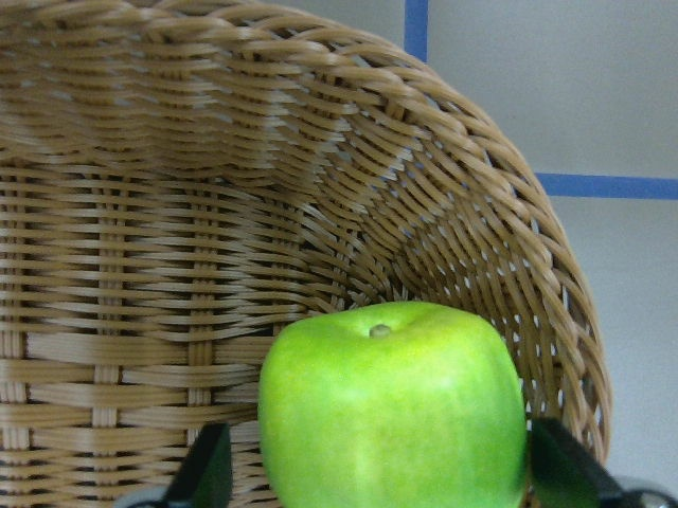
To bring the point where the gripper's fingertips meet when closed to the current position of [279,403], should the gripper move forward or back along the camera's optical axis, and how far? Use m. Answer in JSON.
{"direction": "back", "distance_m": 0.021}

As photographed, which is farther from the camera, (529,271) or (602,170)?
(602,170)

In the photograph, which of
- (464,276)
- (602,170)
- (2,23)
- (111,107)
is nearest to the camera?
(2,23)

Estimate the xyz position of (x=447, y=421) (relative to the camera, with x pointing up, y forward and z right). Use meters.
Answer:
(-0.045, 0.129, 0.027)

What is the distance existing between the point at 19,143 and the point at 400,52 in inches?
5.30

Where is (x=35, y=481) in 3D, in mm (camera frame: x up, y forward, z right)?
(-85, 179, -114)

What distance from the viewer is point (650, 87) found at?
23.0 cm

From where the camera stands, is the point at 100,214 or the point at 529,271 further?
the point at 100,214

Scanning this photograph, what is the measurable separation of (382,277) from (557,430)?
89 millimetres

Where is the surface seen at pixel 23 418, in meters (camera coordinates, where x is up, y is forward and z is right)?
(-0.061, 0.177, -0.117)

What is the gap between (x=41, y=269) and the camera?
17.9 centimetres

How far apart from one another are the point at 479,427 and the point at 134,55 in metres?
0.144

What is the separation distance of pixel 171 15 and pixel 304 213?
0.286ft

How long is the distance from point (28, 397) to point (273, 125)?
0.443 feet

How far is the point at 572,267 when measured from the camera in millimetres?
153

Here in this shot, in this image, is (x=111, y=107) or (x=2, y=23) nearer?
(x=2, y=23)

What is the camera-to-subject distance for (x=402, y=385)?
0.425ft

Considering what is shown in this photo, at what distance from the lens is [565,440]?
0.128 metres

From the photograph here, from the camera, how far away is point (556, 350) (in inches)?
6.16

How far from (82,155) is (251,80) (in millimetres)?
75

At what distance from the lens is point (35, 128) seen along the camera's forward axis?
0.545ft

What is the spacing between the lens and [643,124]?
0.756ft

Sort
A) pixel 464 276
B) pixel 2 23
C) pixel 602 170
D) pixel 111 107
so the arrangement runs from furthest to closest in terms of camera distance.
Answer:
pixel 602 170
pixel 464 276
pixel 111 107
pixel 2 23

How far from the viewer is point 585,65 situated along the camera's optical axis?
0.224 m

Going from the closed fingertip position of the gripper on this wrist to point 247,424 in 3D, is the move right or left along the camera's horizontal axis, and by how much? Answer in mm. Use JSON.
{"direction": "left", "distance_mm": 49}

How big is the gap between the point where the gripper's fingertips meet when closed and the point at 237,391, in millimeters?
62

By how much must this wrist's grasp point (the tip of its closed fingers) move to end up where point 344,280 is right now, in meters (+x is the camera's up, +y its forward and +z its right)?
(0.048, 0.040, -0.011)
